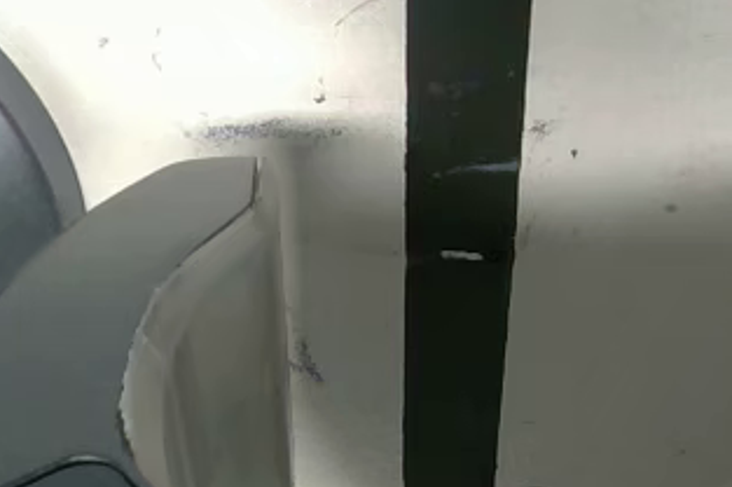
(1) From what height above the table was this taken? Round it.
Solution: approx. 15 cm
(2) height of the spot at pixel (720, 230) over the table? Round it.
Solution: approx. 0 cm
